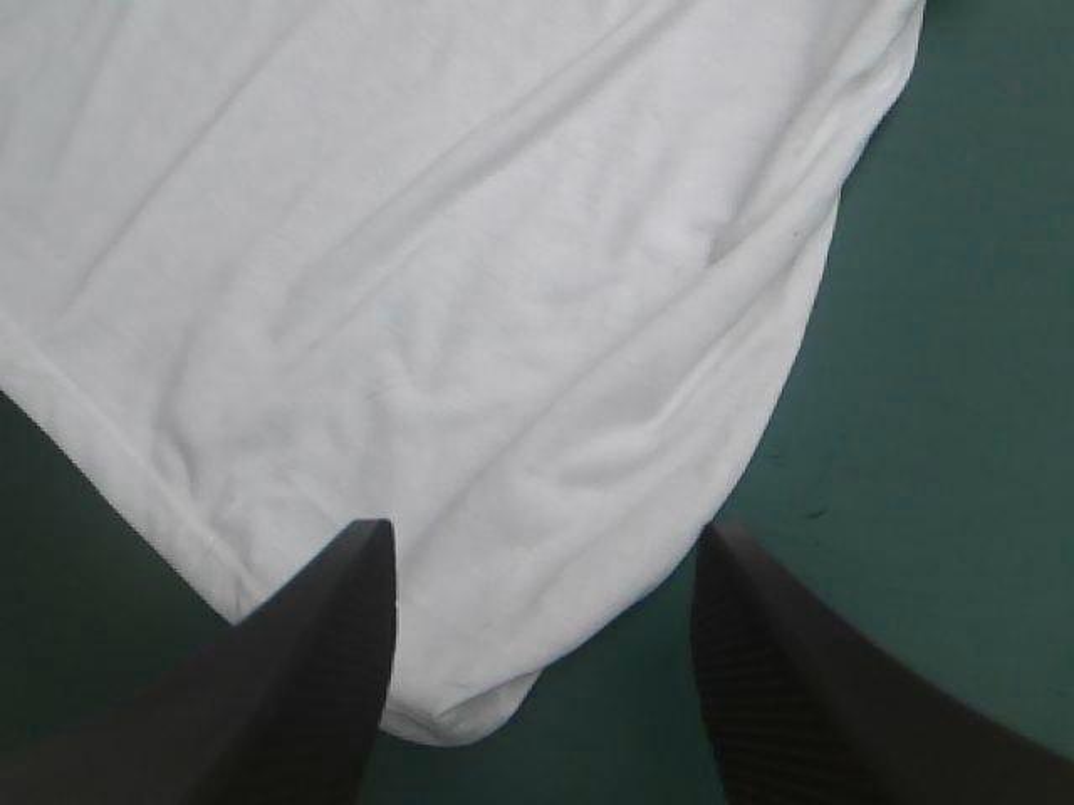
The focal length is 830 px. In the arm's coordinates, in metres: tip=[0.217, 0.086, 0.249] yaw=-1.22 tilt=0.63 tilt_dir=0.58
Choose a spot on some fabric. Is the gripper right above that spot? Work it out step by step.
Fabric: at (460, 269)
Spot straight below the gripper: (615, 577)
Error right in the image: about -0.058 m
Error up in the image: about 0.115 m
Image right, in the arm's axes = (cos(yaw), sin(yaw)) = (cos(-1.22), sin(-1.22)) = (0.344, -0.939)
Image up, in the arm's axes = (-sin(yaw), cos(yaw)) = (0.939, 0.344)
Move = error right * image right + error up * image up = -0.058 * (0.344, -0.939) + 0.115 * (0.939, 0.344) = (0.088, 0.094) m
Target = tip + move = (0.217, 0.086) + (0.088, 0.094) = (0.305, 0.180) m
Length of the move = sqrt(0.088^2 + 0.094^2) = 0.129 m
Lined up (within 0.02 m)? 0.129 >= 0.02, so no
